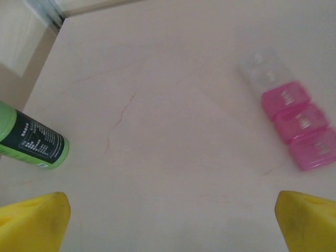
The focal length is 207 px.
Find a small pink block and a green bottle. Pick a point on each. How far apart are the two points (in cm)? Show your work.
Small pink block: pixel (293, 126), depth ≈ 19.0 cm
Green bottle: pixel (33, 143), depth ≈ 23.4 cm
Difference in the image plane ≈ 27.2 cm
Depth difference = 23.4 − 19.0 = 4.4 cm
Distance = √(difference in the image plane² + depth difference²) = √(27.2² + 4.4²) = 27.6 cm
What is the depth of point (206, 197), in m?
0.204
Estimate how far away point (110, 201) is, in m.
0.231
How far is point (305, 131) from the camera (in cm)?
18.3
